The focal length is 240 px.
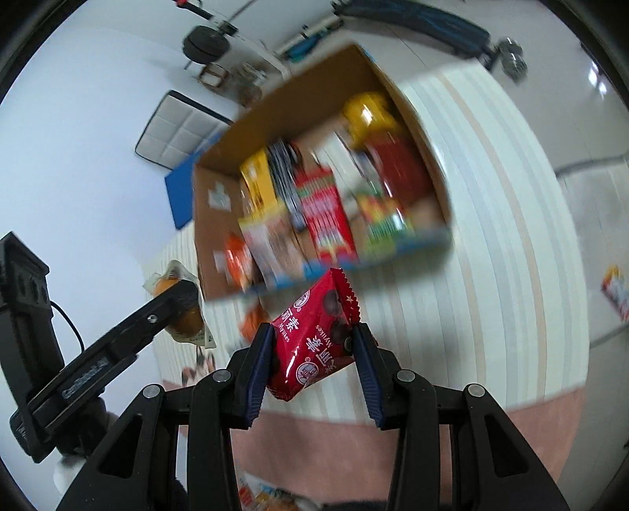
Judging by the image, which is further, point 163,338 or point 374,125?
point 163,338

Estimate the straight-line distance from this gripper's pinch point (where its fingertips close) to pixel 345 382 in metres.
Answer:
0.23

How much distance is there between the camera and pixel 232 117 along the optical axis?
1.47 metres

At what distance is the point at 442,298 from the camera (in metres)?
0.25

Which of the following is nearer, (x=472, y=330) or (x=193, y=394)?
(x=193, y=394)

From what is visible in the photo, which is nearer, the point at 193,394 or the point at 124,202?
the point at 193,394

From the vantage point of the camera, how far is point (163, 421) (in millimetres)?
60

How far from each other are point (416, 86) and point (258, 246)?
0.33 meters

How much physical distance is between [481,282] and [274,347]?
0.24 meters

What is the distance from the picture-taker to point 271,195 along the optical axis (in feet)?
1.11

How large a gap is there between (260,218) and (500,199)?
0.32m

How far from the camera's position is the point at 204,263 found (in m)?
0.36

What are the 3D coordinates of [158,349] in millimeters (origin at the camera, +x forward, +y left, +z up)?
(708, 543, -297)

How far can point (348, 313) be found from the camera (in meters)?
0.12

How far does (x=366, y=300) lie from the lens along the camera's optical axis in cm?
30.6

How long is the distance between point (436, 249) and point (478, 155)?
5.20 inches

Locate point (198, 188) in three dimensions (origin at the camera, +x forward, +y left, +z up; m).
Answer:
(0.370, 0.193, 0.135)

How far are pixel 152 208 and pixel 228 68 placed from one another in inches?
48.24

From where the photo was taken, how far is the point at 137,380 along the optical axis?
673mm

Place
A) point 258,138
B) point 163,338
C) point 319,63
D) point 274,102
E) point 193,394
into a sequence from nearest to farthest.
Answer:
point 193,394 < point 319,63 < point 274,102 < point 258,138 < point 163,338

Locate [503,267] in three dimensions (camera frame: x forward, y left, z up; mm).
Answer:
(208, -216, -1)

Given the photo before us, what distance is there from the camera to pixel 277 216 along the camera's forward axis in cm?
32.8

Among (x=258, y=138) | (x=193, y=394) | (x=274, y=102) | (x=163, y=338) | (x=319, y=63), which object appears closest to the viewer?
(x=193, y=394)

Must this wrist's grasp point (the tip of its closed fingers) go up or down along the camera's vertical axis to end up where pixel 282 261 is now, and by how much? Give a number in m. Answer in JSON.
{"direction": "up", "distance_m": 0.044}

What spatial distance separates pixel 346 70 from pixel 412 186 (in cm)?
16.4

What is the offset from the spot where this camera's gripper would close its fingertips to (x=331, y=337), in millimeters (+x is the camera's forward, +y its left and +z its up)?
(-15, -10, 2)

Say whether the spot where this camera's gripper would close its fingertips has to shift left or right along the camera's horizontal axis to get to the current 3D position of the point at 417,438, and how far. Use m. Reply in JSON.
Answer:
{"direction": "right", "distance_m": 0.030}
